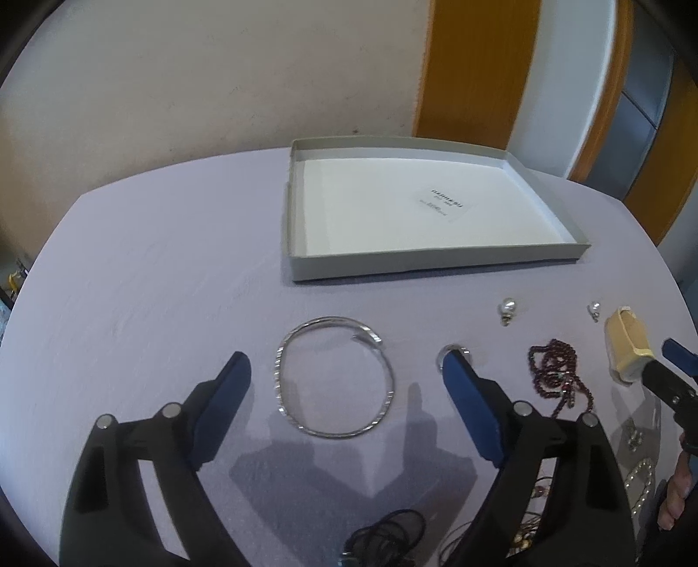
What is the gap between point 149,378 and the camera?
0.132 meters

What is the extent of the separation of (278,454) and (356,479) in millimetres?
43

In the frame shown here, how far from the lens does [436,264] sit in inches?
7.29

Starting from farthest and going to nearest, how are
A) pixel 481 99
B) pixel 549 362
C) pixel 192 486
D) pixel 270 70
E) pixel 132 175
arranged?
pixel 132 175 → pixel 481 99 → pixel 270 70 → pixel 549 362 → pixel 192 486

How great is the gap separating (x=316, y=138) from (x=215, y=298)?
0.697 feet

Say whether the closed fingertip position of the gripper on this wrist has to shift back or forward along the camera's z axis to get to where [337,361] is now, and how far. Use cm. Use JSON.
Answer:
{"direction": "forward", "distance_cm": 2.1}

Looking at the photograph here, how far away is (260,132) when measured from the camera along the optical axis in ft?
1.055

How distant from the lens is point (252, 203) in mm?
239

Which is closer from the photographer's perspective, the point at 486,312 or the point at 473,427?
the point at 473,427

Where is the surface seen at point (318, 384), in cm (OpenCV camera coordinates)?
(-1.7, 5.5, 14.3)

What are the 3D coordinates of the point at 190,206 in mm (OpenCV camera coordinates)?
(-168, -84, 240)

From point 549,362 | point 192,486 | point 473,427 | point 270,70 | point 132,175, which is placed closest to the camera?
point 192,486

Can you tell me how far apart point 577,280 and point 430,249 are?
18.2 centimetres

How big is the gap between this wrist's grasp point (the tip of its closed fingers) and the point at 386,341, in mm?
38

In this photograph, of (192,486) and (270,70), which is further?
(270,70)

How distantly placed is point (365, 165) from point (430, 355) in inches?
8.81

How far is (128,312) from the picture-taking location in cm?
16.1

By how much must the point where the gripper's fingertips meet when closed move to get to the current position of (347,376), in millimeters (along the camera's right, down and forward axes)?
(0, 16, 16)

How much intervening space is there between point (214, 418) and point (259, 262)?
5.45 inches

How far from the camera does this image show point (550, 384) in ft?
0.453

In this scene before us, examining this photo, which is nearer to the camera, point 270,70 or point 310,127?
point 270,70

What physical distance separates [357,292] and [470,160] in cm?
26.9

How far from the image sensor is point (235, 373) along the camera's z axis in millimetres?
93

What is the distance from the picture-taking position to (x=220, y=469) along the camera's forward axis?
0.107 m

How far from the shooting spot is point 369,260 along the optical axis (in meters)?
0.172

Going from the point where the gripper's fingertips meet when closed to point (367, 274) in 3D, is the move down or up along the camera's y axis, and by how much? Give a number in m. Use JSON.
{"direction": "up", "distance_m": 0.043}

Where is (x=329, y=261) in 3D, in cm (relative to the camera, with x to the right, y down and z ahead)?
(-1.2, -1.5, 16.7)
